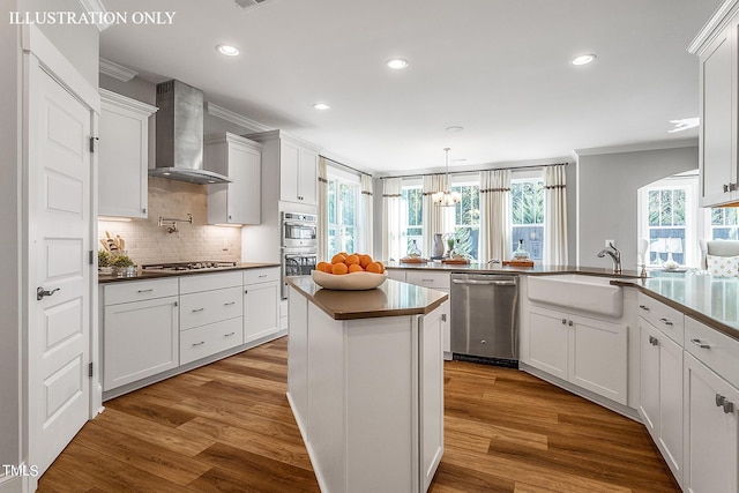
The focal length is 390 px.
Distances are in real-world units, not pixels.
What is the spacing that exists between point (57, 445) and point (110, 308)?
0.99 m

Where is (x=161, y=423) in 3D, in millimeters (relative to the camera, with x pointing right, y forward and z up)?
(-1325, 2469, -1123)

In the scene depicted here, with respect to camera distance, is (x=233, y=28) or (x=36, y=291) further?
(x=233, y=28)

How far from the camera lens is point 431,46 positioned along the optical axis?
119 inches

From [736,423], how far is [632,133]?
5286mm

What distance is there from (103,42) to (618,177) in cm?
678

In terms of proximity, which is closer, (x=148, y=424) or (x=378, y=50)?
(x=148, y=424)

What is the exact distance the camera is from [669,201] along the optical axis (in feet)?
22.2

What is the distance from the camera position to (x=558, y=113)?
4633 millimetres

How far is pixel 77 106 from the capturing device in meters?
2.34

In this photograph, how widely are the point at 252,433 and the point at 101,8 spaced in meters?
2.85

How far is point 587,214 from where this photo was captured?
634 cm

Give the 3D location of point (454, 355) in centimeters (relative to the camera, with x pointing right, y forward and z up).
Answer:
(86, 393, -110)

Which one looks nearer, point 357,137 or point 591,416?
point 591,416

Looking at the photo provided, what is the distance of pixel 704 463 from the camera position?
147 centimetres

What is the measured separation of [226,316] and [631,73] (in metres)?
4.46

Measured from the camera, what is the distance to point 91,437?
2.30 metres

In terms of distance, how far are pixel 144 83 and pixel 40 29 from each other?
187cm

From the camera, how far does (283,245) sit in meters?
4.72

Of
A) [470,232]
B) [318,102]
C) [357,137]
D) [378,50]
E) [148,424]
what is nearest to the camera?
[148,424]

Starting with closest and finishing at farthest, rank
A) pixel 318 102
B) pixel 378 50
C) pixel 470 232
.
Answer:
pixel 378 50 < pixel 318 102 < pixel 470 232

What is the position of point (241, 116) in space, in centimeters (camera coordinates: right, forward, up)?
(-156, 473, 159)

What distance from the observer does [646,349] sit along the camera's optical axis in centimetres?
233
